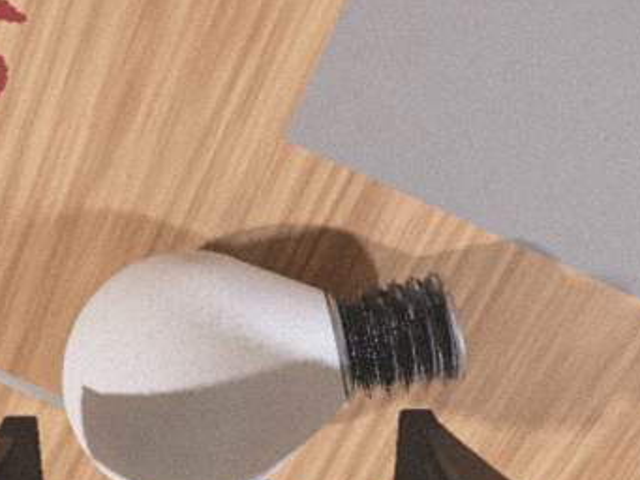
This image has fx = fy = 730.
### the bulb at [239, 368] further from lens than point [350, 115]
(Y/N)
N

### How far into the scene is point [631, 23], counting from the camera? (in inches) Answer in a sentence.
Relative to the camera, point [631, 23] sits at a depth of 7.1 inches.

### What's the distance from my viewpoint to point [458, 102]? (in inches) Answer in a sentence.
The distance between the lens and point [458, 102] is 7.2 inches.

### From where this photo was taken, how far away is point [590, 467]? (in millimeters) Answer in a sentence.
Point [590, 467] has a depth from the camera of 211 millimeters.

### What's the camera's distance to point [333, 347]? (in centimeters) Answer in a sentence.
Point [333, 347] appears at a camera distance of 15.2 centimeters.

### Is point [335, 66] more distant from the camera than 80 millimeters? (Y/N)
Y

